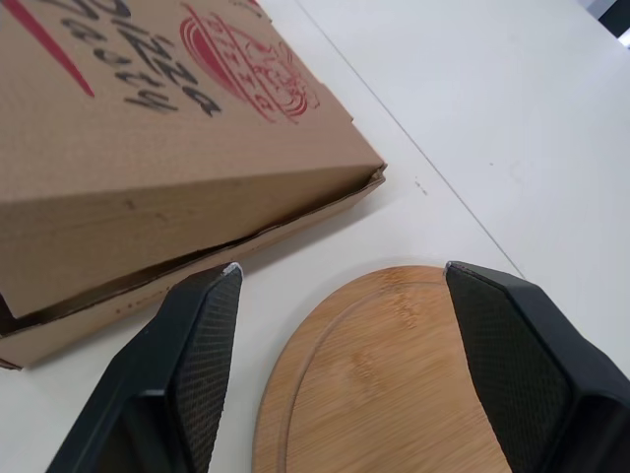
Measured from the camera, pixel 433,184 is twenty-eight centimetres away.
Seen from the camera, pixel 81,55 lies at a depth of twelve centimetres.
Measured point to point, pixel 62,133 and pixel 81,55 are four centimetres apart.
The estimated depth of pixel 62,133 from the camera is ten centimetres.
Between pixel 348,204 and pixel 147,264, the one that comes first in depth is pixel 147,264.
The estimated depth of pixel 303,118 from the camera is twenty centimetres.
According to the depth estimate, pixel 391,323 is twenty-one centimetres from the camera.
